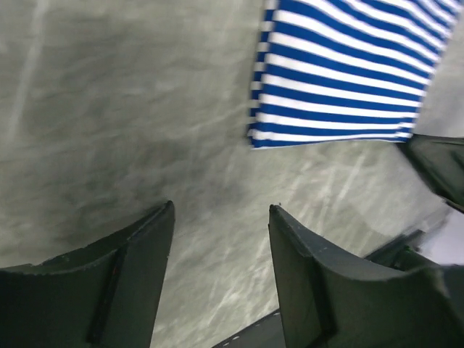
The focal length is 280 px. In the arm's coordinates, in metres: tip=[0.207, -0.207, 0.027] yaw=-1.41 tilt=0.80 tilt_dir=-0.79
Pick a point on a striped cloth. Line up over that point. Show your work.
Striped cloth: pixel (345, 68)
Where the gripper would land: (199, 195)
Gap right in the picture: about 0.095 m
Gap up in the picture: about 0.066 m
Picture right, in the arm's axes = (cos(yaw), sin(yaw)) = (cos(-1.41), sin(-1.41)) = (0.160, -0.987)
Picture up, in the arm's axes = (-sin(yaw), cos(yaw)) = (0.987, 0.160)
Move = gap right * picture right + gap up * picture up = 0.095 * (0.160, -0.987) + 0.066 * (0.987, 0.160) = (0.080, -0.083) m
Goal = tip + move = (0.207, -0.207) + (0.080, -0.083) = (0.287, -0.290) m
Distance to move = sqrt(0.080^2 + (-0.083)^2) = 0.115 m
Lined up already (within 0.02 m)? 0.115 >= 0.02, so no
